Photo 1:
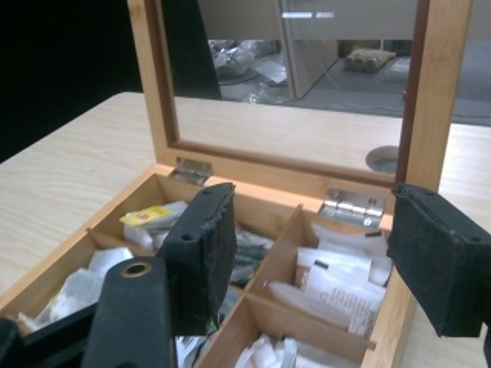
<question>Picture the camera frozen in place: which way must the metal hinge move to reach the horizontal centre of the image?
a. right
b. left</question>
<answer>b.</answer>
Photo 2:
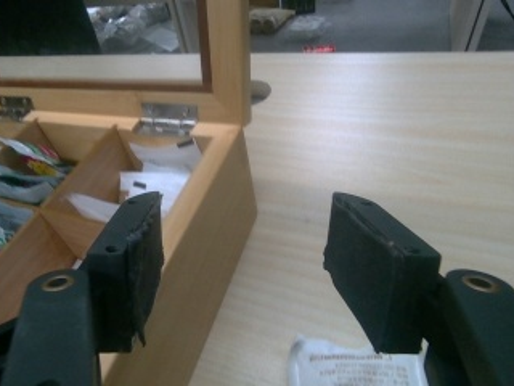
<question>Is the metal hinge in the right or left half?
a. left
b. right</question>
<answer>a.</answer>
